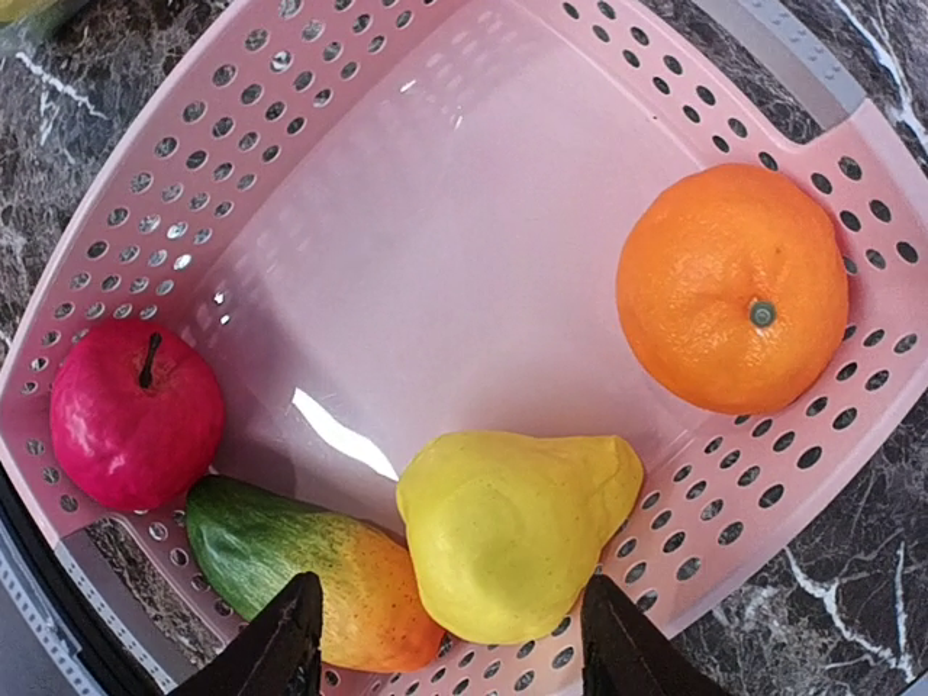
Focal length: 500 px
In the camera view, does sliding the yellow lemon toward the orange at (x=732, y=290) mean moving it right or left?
right
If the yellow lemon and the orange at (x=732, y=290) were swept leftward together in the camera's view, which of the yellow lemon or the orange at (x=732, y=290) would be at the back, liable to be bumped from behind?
the orange
